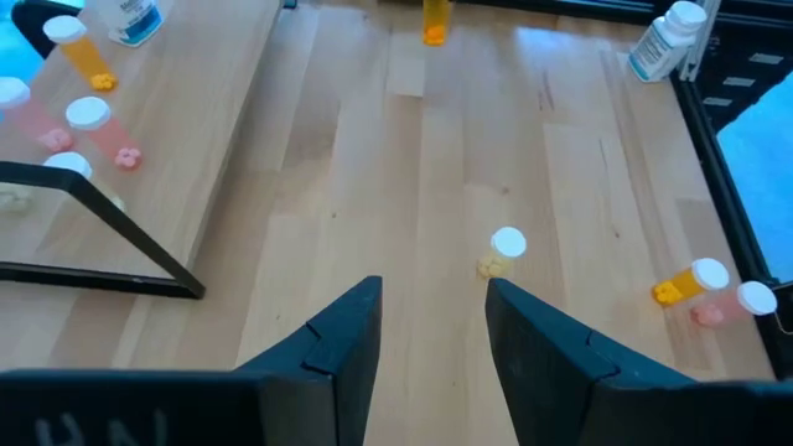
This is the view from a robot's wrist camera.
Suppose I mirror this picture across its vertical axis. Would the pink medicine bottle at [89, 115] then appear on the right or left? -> Right.
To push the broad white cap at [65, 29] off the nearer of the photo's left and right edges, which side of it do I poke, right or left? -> Right.
